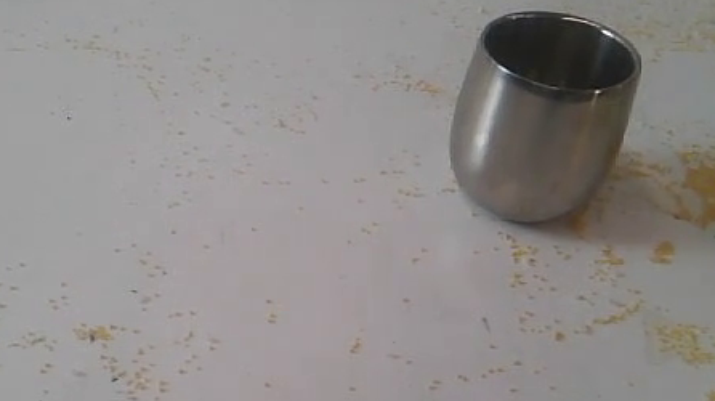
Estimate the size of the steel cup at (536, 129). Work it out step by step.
Actual size ≈ 9.3 cm
Edges: (506, 220), (574, 16)
Apparent size = √((574 - 506)² + (220 - 16)²) = 215 px
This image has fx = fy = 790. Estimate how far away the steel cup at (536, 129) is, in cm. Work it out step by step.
Depth = focal length · actual size / apparent size = 790 · 9.3 / 215 = 34.2 cm
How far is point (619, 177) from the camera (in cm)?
39.1
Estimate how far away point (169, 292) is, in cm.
31.3
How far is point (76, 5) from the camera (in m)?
0.485
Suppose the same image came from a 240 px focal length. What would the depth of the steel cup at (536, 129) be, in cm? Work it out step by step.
Depth = focal length · actual size / apparent size = 240 · 9.3 / 215 = 10.4 cm
